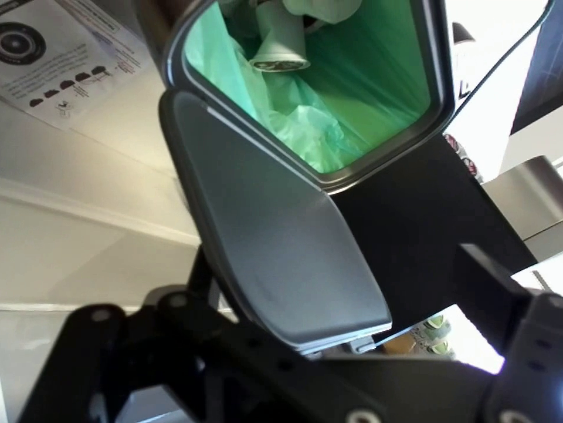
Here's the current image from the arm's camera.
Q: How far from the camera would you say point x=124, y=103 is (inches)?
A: About 17.5 inches from the camera.
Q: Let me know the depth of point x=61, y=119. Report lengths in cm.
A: Close to 42.8 centimeters.
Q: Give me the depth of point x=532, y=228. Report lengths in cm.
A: Its depth is about 59.9 centimeters.
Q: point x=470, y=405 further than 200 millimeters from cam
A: no
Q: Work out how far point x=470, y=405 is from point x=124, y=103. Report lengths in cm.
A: Around 44.0 centimeters, point to point.
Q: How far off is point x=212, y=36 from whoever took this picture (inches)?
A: 8.5 inches, roughly.
